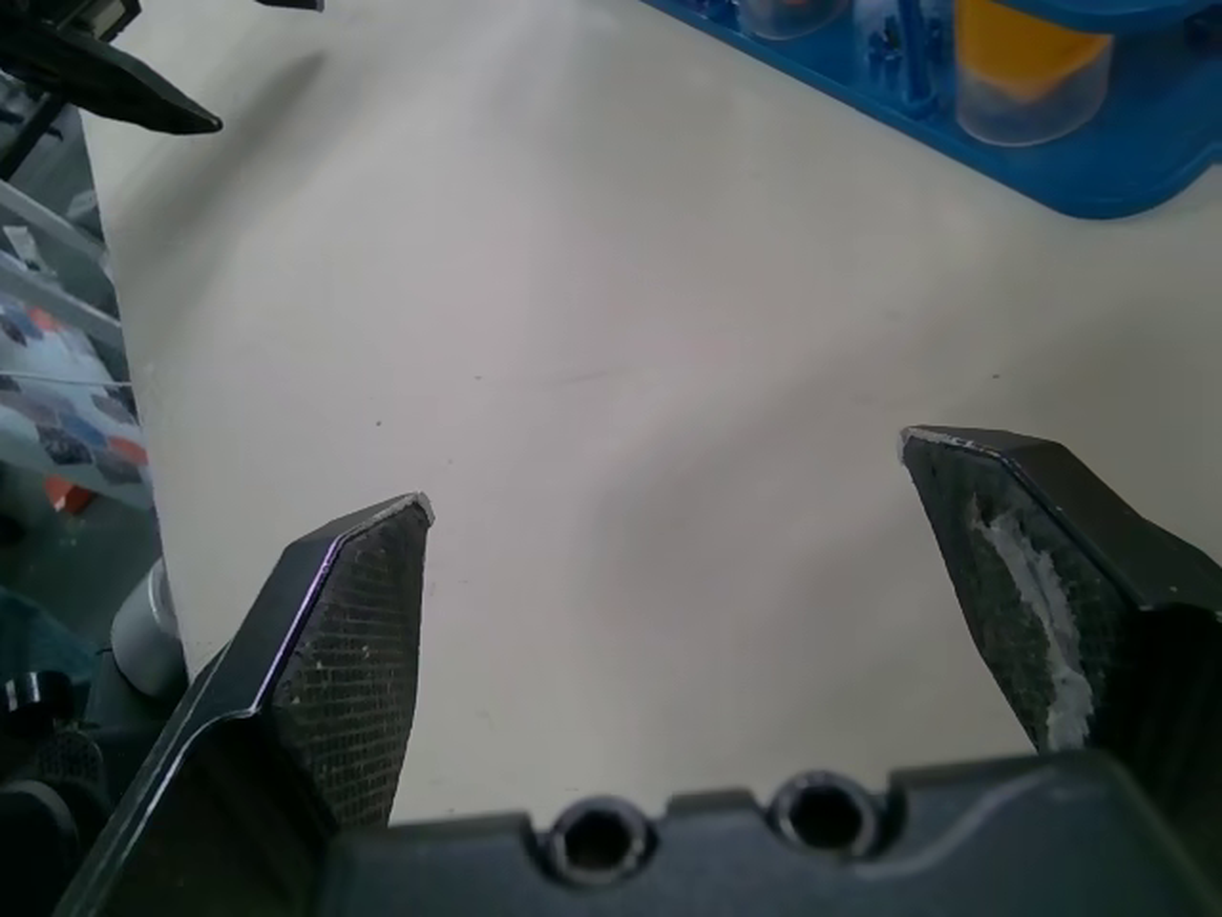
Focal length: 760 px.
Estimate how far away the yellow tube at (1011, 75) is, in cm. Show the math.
True size: about 2.7 cm
Endpoints: (957, 67), (1106, 90)
Size in the image = sqrt((1106 - 957)^2 + (90 - 67)^2) = 151 px
Depth = focal length * true size / size in the image = 760 * 2.7 / 151 = 13.6 cm
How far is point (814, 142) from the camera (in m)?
0.18
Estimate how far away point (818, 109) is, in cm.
18.9
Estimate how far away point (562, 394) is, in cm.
17.8
